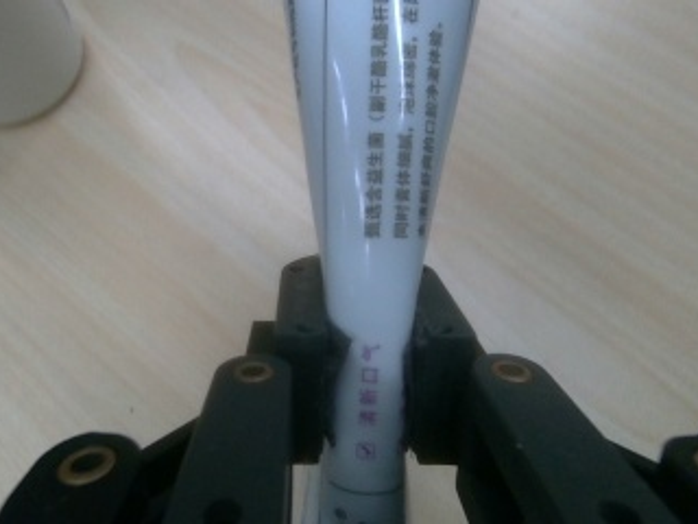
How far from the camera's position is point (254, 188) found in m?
0.202

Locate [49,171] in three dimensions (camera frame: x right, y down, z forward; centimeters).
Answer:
(-13.3, -4.0, 19.8)

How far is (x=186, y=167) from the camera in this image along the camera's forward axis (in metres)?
0.202

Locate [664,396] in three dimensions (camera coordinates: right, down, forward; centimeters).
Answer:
(11.6, 5.0, 18.5)

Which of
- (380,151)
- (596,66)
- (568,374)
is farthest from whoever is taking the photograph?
(596,66)

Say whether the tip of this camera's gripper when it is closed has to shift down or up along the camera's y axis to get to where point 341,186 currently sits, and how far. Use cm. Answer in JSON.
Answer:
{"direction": "up", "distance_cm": 2.0}

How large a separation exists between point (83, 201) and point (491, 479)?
0.194m

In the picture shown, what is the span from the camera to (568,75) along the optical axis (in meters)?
0.217

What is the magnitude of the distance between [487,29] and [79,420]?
0.244 m

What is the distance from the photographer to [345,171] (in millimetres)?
70

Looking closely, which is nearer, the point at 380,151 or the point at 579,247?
the point at 380,151

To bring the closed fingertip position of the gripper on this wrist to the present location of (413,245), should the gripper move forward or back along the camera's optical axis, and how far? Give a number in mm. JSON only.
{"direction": "back", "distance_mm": 38}

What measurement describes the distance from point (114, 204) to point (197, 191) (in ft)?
0.119

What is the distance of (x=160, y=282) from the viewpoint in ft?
0.622

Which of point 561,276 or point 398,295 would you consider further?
point 561,276

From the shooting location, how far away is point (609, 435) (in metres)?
0.180

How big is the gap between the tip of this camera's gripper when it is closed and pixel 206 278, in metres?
0.098

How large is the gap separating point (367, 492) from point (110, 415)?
132mm

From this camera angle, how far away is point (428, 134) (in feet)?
0.224

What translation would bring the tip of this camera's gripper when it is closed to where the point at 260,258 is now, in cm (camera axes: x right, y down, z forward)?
(-3.6, -1.0, 8.2)

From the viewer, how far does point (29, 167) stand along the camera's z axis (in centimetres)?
19.8

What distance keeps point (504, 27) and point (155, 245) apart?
186mm

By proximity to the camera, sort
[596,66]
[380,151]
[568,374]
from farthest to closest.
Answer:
[596,66]
[568,374]
[380,151]

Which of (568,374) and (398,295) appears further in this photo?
(568,374)

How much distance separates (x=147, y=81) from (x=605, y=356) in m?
0.225

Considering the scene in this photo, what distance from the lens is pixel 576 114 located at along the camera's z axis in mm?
212

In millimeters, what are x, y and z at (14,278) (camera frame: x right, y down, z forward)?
(-140, 7, 186)
